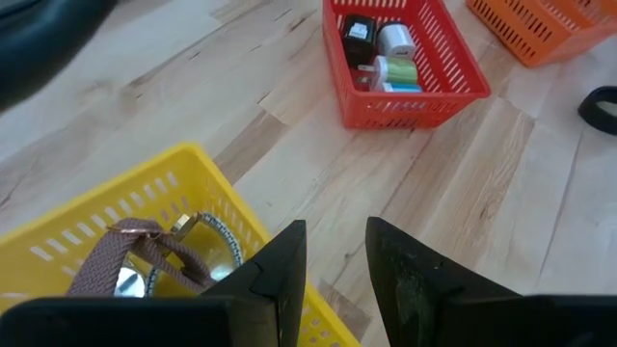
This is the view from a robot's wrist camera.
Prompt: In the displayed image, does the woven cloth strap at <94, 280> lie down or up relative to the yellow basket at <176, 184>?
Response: Down.

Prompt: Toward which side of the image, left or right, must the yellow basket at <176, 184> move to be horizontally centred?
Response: Right.

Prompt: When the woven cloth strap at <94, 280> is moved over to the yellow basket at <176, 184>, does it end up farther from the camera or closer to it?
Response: Farther.

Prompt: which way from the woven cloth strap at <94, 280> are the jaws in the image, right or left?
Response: Right.

